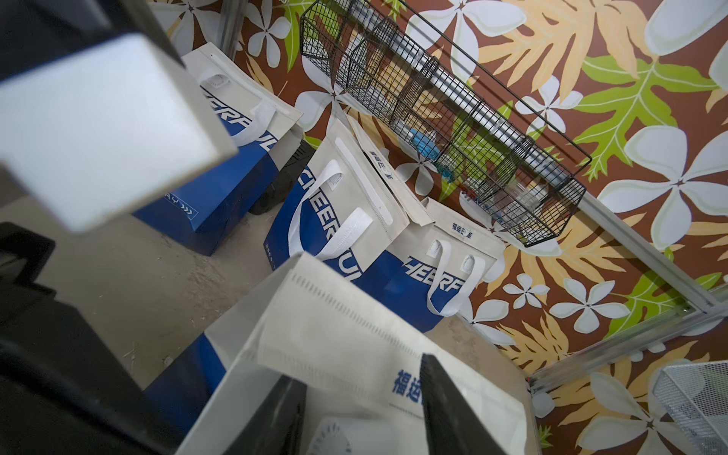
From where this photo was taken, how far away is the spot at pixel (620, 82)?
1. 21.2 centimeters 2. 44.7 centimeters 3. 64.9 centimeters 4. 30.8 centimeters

2

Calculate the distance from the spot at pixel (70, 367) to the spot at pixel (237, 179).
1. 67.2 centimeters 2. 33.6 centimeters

2

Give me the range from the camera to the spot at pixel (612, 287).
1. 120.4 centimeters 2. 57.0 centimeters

2

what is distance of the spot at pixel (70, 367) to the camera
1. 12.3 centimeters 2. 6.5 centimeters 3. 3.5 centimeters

2

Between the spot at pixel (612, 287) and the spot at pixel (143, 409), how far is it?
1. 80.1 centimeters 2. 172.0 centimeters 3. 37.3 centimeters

1

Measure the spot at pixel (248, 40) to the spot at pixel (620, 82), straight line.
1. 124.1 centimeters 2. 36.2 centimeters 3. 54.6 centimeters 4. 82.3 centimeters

4

